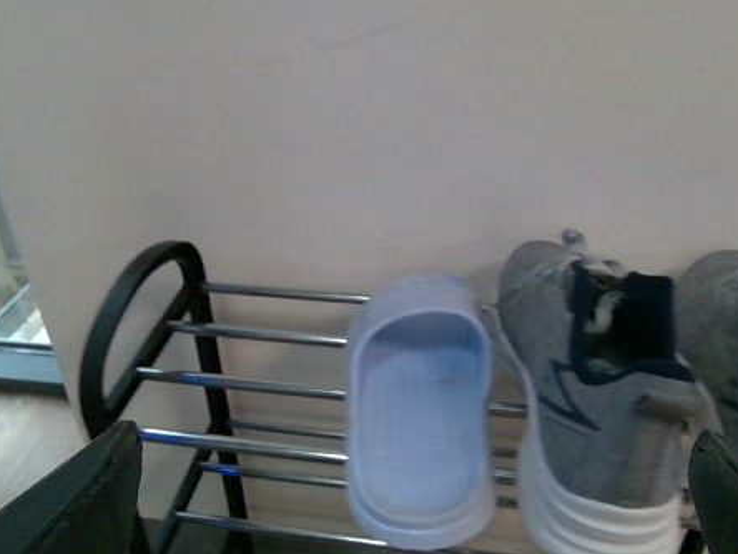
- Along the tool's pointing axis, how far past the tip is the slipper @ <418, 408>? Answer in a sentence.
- Counting only the direction the gripper points, the slipper @ <418, 408> is ahead of the jaw tips by 258 millimeters.
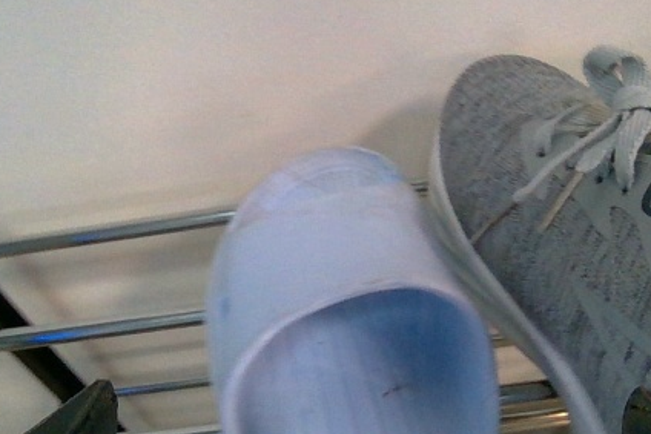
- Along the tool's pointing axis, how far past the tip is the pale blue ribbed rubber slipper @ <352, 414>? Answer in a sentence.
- Counting only the direction the gripper points, the pale blue ribbed rubber slipper @ <352, 414> is ahead of the jaw tips by 88 millimeters.
